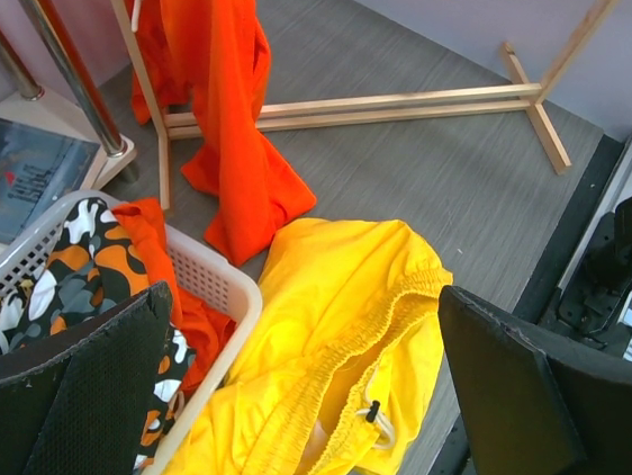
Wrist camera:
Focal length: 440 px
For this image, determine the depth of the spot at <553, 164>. 68.5 centimetres
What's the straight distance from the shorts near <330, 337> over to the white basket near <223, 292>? 13.4 centimetres
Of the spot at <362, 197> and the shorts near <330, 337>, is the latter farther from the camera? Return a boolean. false
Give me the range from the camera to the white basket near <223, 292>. 48.5 centimetres
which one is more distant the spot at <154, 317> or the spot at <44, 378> the spot at <154, 317>
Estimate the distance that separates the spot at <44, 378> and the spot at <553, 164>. 75.2 centimetres
